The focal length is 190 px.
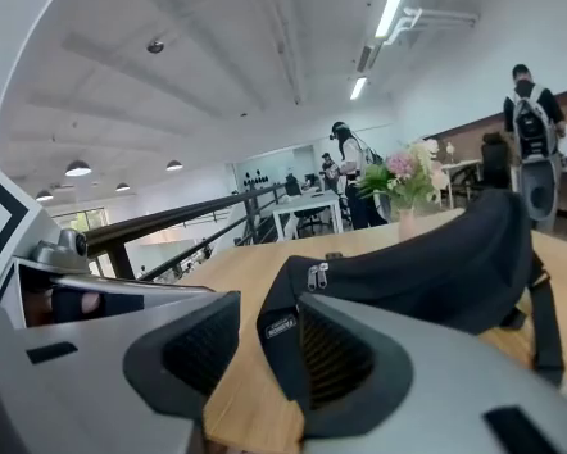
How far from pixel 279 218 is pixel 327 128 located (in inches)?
172.13

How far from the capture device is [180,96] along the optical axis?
334.7 centimetres

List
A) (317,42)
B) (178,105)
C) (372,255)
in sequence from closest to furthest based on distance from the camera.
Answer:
1. (372,255)
2. (317,42)
3. (178,105)

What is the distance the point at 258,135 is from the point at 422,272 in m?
5.916

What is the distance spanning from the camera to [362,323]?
0.075 m

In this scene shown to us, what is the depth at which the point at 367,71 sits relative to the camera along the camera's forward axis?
288.0 centimetres

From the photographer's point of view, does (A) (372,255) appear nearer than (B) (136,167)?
Yes

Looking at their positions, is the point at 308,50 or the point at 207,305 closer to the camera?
the point at 207,305

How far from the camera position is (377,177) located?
0.481 meters

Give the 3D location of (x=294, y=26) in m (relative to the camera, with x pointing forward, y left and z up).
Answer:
(2.045, -0.246, 3.021)

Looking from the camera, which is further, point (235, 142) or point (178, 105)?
point (235, 142)

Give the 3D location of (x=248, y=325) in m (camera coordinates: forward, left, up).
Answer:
(0.382, 0.069, -0.204)

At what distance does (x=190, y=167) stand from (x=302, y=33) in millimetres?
4654

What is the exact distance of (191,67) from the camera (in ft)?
8.574

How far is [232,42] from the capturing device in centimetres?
230.0

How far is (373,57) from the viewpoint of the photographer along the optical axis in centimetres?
234.0

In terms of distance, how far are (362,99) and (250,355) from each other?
249.06 inches

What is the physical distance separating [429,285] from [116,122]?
552.4 cm

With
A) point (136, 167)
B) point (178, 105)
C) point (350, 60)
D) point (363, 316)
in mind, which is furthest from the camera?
point (136, 167)

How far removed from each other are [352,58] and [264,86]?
2.129 metres

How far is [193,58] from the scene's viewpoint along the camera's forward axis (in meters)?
2.384

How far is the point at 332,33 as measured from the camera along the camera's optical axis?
234.9cm

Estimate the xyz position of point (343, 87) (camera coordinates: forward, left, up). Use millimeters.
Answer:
(4474, -1740, 3780)
